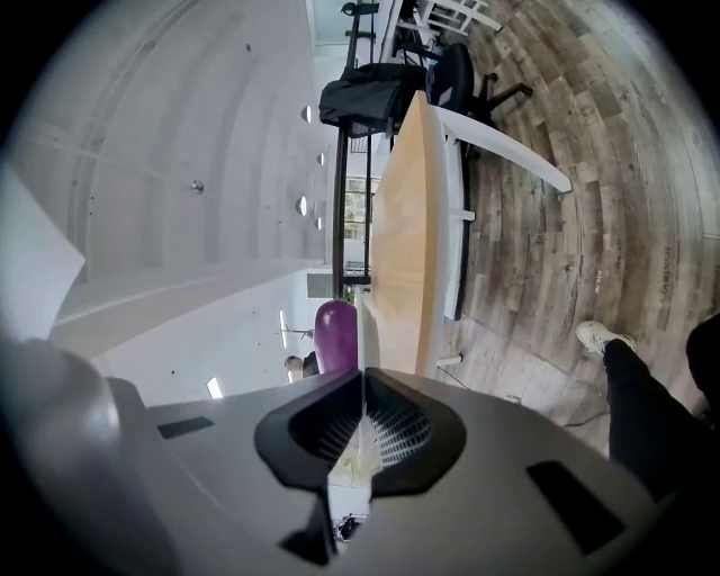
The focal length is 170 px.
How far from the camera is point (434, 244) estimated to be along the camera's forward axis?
285 mm

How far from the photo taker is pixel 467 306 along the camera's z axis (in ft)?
3.560

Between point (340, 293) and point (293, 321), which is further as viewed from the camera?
point (293, 321)

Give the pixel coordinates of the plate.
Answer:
(361, 336)

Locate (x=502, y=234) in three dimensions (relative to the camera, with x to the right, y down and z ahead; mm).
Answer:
(780, -291, 767)

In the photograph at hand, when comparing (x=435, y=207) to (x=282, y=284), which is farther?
(x=282, y=284)

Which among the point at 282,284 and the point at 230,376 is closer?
the point at 230,376

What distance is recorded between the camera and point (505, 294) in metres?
0.753

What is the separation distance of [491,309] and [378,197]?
901 millimetres

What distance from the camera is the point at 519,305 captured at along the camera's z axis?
0.662m

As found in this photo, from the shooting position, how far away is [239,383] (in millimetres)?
3097

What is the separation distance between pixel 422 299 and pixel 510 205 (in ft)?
2.973

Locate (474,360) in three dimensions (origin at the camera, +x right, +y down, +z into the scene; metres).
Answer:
(0.742, 0.490, 0.956)

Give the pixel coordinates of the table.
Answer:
(411, 224)

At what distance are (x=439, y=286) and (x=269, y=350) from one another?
586.3cm

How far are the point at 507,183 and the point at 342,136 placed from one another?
3.475 ft

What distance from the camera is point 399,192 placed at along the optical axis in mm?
439

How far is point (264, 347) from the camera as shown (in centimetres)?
455.9

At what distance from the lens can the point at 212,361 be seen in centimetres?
238.9

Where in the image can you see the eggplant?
(334, 334)
